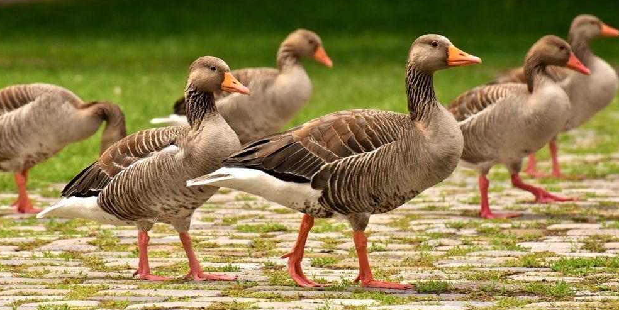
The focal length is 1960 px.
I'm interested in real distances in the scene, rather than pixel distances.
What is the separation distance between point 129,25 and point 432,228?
49983mm

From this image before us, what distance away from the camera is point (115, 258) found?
15698 millimetres

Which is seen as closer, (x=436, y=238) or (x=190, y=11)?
(x=436, y=238)

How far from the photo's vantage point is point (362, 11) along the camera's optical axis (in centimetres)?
7176

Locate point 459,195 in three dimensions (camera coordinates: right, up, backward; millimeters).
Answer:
(1739, -467, -22770)

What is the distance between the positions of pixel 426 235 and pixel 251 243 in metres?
1.69

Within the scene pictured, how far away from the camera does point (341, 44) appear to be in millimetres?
62069

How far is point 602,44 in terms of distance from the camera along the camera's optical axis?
200 feet

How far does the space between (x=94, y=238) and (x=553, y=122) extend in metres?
5.11

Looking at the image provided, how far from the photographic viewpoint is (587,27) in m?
26.1

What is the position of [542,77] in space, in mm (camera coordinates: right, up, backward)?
(2412, 807, -20335)

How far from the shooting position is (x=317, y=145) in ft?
44.4

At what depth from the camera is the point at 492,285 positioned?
1314cm

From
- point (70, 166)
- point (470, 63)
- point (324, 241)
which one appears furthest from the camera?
point (70, 166)

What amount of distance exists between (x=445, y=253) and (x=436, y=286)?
297cm

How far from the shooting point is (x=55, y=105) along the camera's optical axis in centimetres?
2104

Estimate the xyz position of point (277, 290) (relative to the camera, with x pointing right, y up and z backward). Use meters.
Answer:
(-0.21, -0.89, -12.94)

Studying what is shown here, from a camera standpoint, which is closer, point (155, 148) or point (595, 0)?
point (155, 148)

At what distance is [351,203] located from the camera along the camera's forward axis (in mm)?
13321

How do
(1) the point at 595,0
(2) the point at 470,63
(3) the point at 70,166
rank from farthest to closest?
(1) the point at 595,0 > (3) the point at 70,166 > (2) the point at 470,63

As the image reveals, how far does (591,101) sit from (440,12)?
1794 inches

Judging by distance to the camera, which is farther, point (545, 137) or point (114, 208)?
point (545, 137)

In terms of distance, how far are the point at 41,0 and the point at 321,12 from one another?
1105 centimetres
